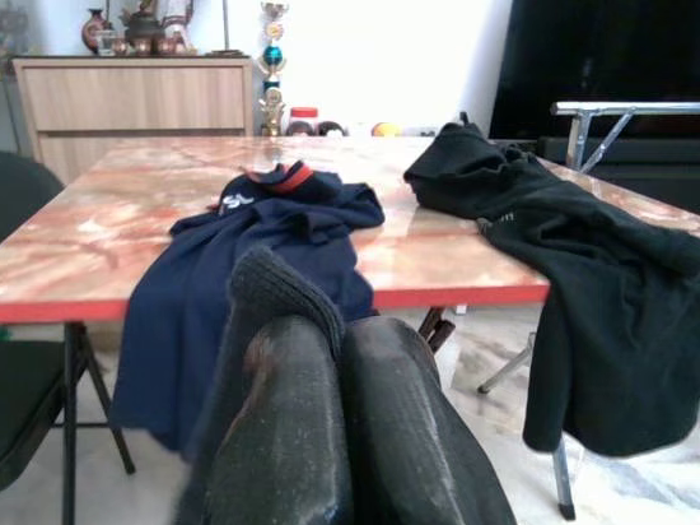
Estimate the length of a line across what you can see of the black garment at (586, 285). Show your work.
Real size ≈ 35.9 cm
Edge pixels: (526, 152), (660, 446)
Size in pixels = √((660 − 526)² + (446 − 152)²) = 323 px
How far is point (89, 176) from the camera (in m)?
0.828
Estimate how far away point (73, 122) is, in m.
1.310
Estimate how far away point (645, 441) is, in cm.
51.6
